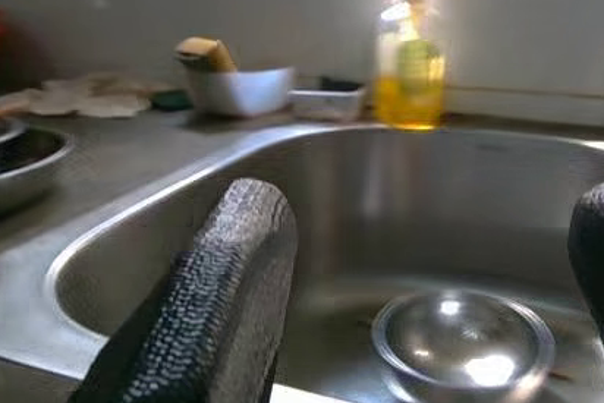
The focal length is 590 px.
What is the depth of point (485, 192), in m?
0.648
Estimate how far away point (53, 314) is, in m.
0.283
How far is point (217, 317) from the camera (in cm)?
6.3
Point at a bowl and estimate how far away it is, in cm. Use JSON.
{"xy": [466, 355], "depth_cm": 54.2}
